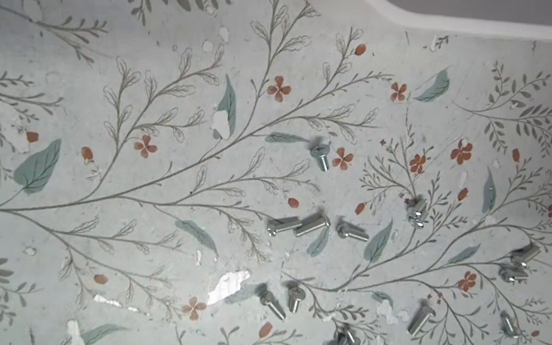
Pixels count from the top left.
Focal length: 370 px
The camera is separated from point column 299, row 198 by 25 centimetres.
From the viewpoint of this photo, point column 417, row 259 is 29 centimetres away.
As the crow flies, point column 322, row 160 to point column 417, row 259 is 11 centimetres.
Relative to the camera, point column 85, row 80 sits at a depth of 19 centimetres.
